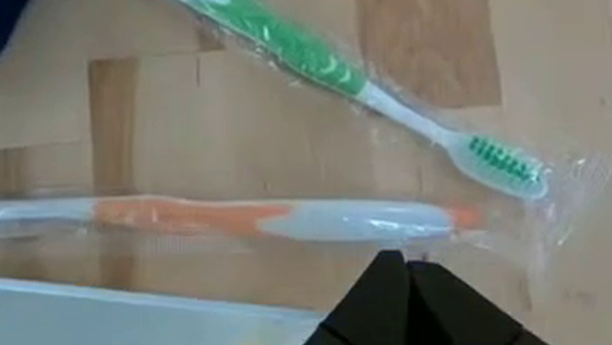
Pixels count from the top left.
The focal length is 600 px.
How far is pixel 423,207 from where the picture was taken? Measure in centimetres. Tell me briefly.

Estimated at 19.0cm.

What's the distance from my viewpoint to pixel 185,23? Measure in centimetres. Answer in a sentence.

It's about 19.8cm away.

In this picture, how far from the camera is pixel 576,4? Measure in centimetres. Tell me briefly.

Close to 20.1cm.

